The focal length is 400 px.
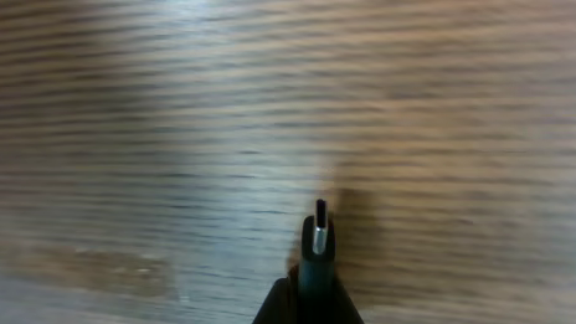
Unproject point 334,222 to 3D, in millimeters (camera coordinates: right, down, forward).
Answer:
(10, 13, 85)

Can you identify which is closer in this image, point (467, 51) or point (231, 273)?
point (467, 51)

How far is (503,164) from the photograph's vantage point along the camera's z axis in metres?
0.068

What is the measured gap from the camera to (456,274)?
0.083 metres

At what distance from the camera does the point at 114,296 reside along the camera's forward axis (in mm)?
121

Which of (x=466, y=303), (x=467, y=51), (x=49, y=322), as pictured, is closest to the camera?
(x=467, y=51)

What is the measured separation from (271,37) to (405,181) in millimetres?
36

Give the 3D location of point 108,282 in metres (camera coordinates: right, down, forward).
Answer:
(-0.051, 0.034, 0.119)

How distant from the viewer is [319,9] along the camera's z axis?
0.064 metres

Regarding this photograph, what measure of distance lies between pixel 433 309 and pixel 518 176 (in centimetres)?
3.8

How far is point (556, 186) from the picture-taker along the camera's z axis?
6.7 centimetres

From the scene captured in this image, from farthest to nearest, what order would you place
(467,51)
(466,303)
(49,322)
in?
1. (49,322)
2. (466,303)
3. (467,51)

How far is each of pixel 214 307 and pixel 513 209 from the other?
7.9cm

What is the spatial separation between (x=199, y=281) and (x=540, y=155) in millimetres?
84

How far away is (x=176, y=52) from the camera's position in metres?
0.075

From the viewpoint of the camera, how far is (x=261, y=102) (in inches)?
2.97

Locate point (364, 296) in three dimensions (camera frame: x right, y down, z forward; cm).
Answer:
(1.8, 3.1, 9.4)

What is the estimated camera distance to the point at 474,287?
83 millimetres

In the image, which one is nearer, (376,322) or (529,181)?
(529,181)

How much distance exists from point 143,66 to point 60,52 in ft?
0.062

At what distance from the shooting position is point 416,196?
7.6cm

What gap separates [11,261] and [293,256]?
3.63 inches
